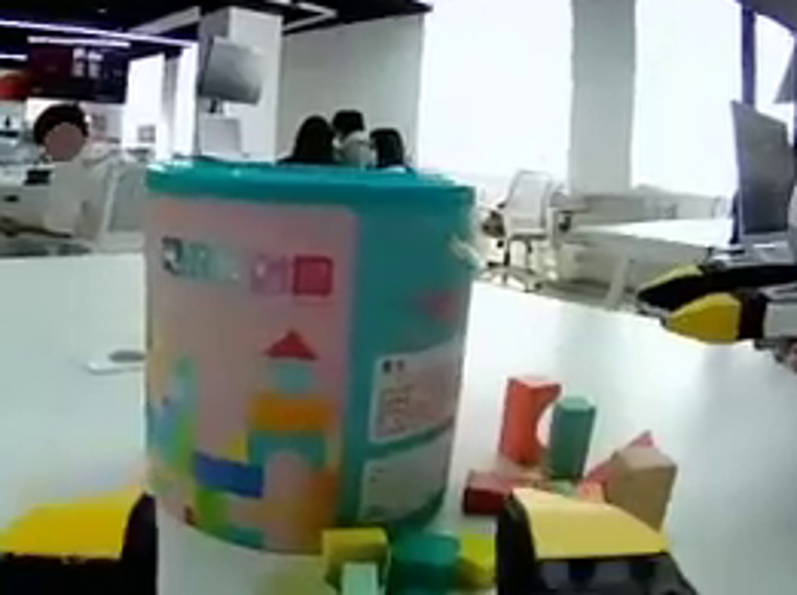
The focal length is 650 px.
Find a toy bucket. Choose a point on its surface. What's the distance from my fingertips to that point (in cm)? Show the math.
Where the fingertips would meet: at (296, 469), depth ~ 12.4 cm
Toy bucket: at (306, 288), depth ~ 30.0 cm
Ahead = object depth - fingertip depth = 30.0 - 12.4 = 17.6 cm
Right of the fingertips ~ 0.2 cm
Down from the fingertips ~ -1.9 cm
Total distance = sqrt(ahead**2 + right**2 + down**2) = sqrt(17.6**2 + 0.2**2 + (-1.9)**2) = 17.7 cm
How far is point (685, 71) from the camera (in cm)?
429.4
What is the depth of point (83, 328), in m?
0.712
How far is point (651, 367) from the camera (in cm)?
65.6
